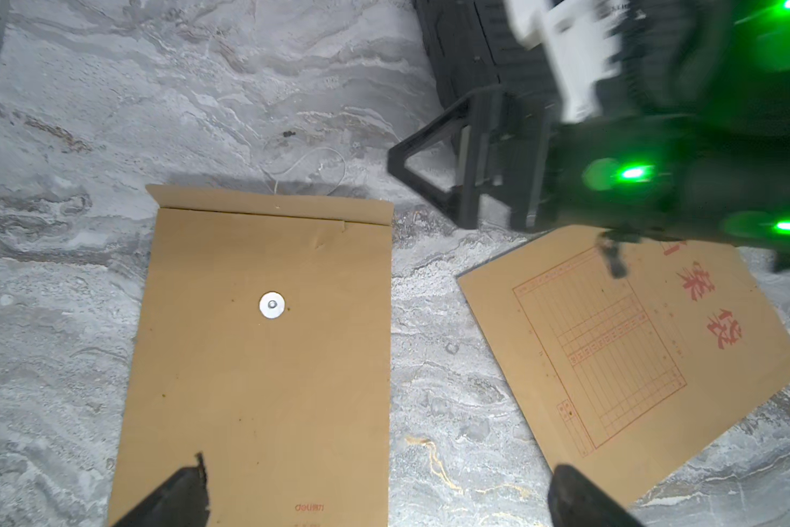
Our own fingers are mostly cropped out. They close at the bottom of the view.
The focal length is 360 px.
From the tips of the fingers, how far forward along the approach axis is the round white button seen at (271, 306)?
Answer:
Around 0.247 m
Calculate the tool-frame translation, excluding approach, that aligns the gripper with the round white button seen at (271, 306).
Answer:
Left: 0.106 m / down: 0.091 m
